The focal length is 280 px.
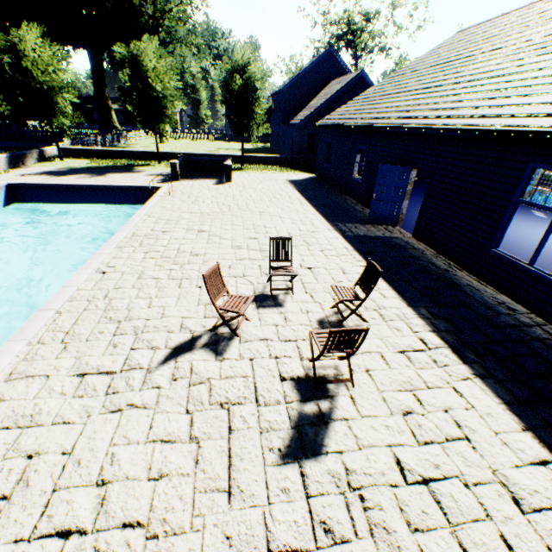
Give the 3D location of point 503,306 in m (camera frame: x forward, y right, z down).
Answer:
(6.17, 5.08, 0.68)

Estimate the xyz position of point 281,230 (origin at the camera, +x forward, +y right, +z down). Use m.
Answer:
(9.78, 0.20, -1.60)

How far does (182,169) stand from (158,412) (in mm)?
17380

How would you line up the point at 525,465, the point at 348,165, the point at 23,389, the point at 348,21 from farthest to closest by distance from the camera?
the point at 348,21 → the point at 348,165 → the point at 23,389 → the point at 525,465

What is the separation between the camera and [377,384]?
13.5 feet

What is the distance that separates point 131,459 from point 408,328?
4829 millimetres

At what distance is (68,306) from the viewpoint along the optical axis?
534cm

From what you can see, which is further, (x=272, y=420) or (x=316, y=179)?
(x=316, y=179)

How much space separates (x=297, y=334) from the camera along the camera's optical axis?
4988 millimetres

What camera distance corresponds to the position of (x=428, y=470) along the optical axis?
309 centimetres

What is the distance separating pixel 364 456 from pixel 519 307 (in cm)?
552

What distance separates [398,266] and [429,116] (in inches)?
213

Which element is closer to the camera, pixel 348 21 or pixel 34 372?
pixel 34 372

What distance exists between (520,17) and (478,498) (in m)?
15.5

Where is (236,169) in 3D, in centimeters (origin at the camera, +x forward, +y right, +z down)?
(2167, -308, -836)

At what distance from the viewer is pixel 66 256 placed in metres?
12.1

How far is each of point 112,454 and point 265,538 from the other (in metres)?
1.85

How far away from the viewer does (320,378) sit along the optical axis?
414 cm

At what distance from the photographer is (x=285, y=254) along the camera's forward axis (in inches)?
245

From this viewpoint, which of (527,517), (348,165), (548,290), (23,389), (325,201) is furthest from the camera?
(348,165)

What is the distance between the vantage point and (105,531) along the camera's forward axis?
2494 millimetres

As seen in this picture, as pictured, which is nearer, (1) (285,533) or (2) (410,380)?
(1) (285,533)

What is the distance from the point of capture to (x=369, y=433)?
11.3 feet
